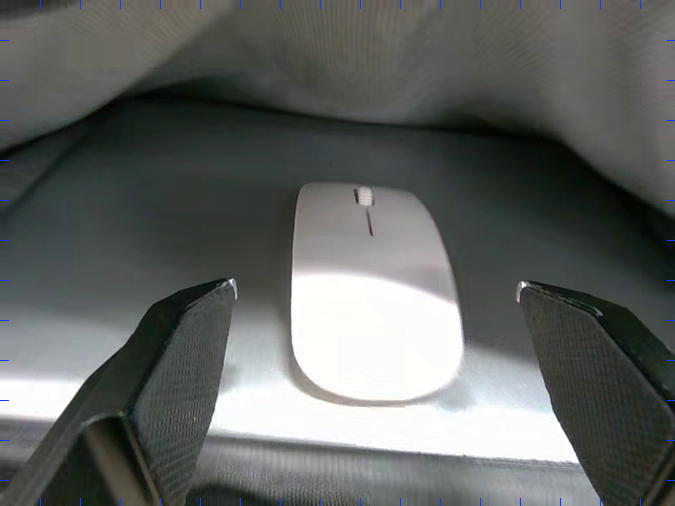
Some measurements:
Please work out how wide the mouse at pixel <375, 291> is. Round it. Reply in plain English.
To fit around the mouse at pixel <375, 291>, the fingers should spread 0.05 meters.
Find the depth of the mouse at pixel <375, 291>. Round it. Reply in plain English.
The depth at the mouse at pixel <375, 291> is 0.14 meters.
